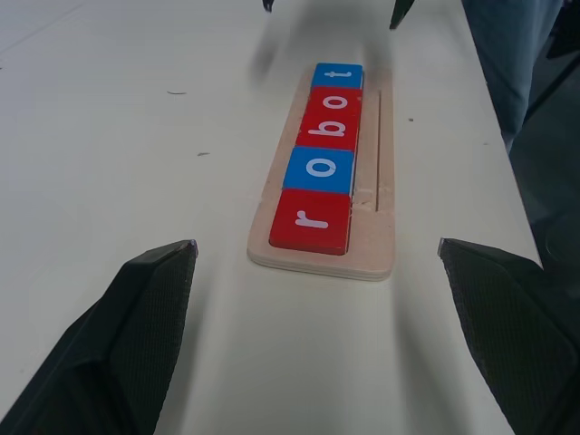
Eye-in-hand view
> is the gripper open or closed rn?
It's open.
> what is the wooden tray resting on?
a white tabletop
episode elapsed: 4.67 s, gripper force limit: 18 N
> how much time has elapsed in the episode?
4.67 s
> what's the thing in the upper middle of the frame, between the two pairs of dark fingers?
wooden tray with letter blocks
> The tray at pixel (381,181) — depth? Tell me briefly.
I'd say 19.2 centimeters.
